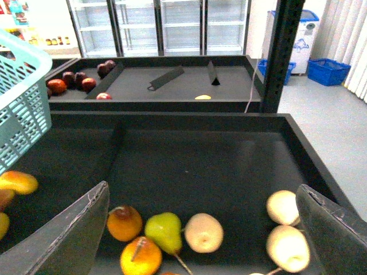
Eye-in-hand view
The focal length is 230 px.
the basket near <20, 114> approach-axis distance ahead of gripper:
27 cm
the basket near <20, 114> L/R of the fingertips:
Left
